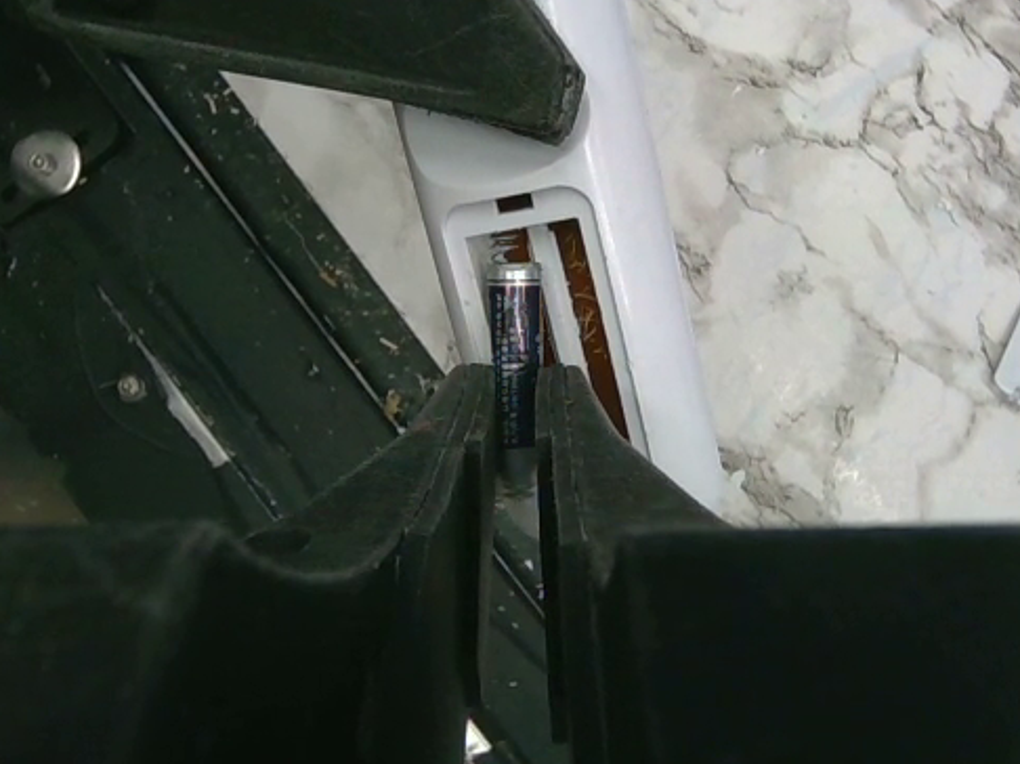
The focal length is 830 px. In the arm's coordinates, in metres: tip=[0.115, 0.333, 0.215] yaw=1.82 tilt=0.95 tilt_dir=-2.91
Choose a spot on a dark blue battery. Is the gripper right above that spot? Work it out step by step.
Dark blue battery: pixel (513, 282)
Going straight down, the gripper lands at: (519, 384)
Offset right in the picture ≈ -0.002 m
Offset up in the picture ≈ 0.018 m
Picture right, in the arm's axes = (cos(yaw), sin(yaw)) = (cos(1.82), sin(1.82)) = (-0.247, 0.969)
Picture up, in the arm's axes = (-sin(yaw), cos(yaw)) = (-0.969, -0.247)
Move = offset right × picture right + offset up × picture up = -0.002 × (-0.247, 0.969) + 0.018 × (-0.969, -0.247) = (-0.017, -0.006) m
Goal = tip + move = (0.115, 0.333) + (-0.017, -0.006) = (0.098, 0.327) m
Distance to move = √((-0.017)² + (-0.006)²) = 0.018 m
Lined up (within 0.02 m)? 0.018 < 0.02, so yes
